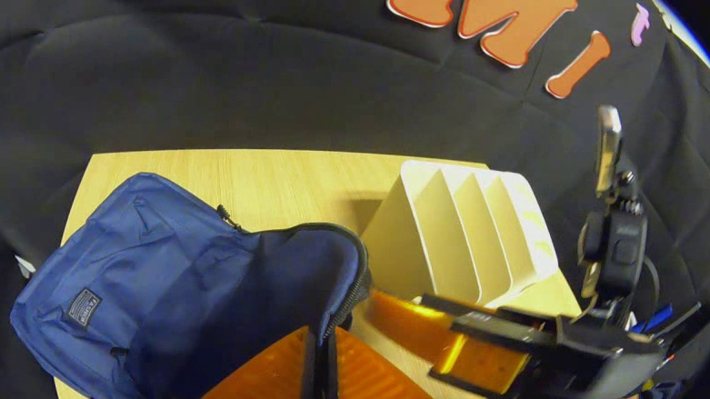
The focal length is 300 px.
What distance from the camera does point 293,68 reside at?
42.9 centimetres

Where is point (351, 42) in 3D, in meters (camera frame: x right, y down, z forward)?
(0.004, -0.287, 0.406)

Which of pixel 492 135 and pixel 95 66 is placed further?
pixel 492 135

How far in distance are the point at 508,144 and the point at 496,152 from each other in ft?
0.164

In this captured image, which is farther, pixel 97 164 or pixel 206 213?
pixel 97 164

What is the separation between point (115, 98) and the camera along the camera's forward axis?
341 millimetres

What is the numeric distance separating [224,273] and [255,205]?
0.238 m

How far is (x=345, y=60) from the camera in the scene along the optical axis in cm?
43.9

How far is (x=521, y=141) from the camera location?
828 mm

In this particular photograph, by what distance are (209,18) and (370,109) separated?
0.363 metres

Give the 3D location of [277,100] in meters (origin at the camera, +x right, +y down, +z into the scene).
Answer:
(-0.133, -0.206, 0.484)

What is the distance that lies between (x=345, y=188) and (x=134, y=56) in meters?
0.502

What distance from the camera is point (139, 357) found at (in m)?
0.206

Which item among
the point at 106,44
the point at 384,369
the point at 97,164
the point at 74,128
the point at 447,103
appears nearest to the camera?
the point at 384,369

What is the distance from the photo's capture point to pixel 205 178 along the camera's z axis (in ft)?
1.693

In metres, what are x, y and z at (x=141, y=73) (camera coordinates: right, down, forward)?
(-0.325, -0.239, 0.327)

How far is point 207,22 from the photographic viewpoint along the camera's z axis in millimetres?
301

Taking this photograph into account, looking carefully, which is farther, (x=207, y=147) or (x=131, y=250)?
(x=207, y=147)

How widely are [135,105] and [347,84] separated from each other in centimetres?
38.2

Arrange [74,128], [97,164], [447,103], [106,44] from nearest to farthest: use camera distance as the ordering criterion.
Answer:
[106,44] → [74,128] → [97,164] → [447,103]

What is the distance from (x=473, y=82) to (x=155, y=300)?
2.336ft

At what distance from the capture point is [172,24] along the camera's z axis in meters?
0.280

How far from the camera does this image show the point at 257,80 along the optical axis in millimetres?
429
